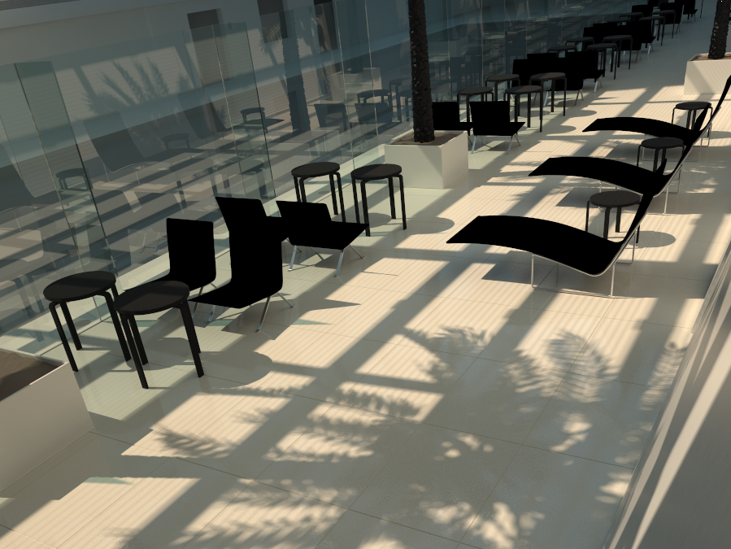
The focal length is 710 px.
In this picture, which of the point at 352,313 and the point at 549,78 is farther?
the point at 549,78

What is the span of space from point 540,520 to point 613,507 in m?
0.48

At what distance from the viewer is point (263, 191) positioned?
9.92m

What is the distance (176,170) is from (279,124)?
2146 millimetres

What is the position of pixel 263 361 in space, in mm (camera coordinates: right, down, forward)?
(-973, 824, 6764)

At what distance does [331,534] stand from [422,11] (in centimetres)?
883

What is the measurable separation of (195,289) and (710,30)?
23.3 m

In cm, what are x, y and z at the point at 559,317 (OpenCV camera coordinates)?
(189, 42, 697)

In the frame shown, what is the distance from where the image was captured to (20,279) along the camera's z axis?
7218mm

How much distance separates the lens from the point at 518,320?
699cm

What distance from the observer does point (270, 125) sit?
10476 millimetres

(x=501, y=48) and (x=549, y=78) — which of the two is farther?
(x=501, y=48)

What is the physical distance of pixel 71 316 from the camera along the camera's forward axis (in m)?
7.36

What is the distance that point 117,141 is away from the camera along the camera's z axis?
8.20m

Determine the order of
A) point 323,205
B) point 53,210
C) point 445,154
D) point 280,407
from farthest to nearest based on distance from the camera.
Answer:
point 445,154 → point 323,205 → point 53,210 → point 280,407

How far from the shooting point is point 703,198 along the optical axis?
9774 mm

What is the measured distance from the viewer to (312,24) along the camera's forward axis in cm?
1115

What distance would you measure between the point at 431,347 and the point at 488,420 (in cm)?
135

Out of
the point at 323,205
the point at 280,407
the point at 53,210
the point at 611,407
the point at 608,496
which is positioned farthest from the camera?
the point at 323,205

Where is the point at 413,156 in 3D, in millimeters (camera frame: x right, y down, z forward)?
(747, -1785, 11613)

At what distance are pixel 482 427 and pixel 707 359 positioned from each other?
13.2ft

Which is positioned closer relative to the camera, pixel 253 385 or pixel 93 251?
pixel 253 385

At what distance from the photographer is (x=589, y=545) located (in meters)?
4.06
